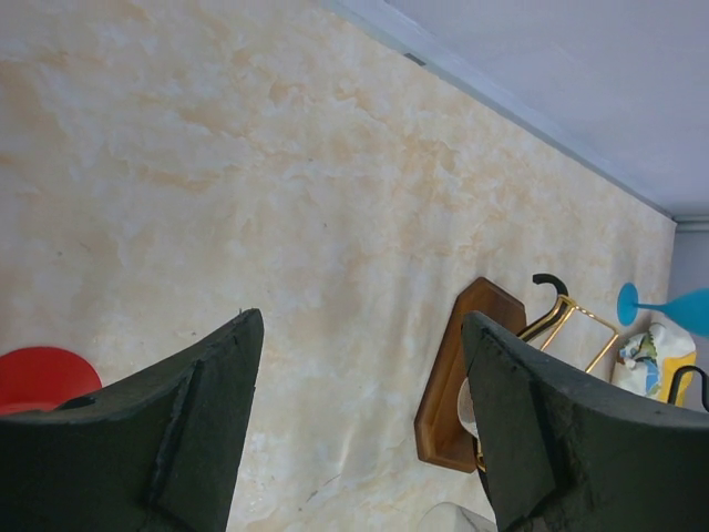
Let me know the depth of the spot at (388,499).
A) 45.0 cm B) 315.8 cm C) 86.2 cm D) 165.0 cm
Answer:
A
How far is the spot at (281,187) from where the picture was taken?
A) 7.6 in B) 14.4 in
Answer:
B
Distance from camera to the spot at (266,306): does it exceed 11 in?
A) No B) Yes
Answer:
B
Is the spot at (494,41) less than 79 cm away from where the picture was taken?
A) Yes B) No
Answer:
A
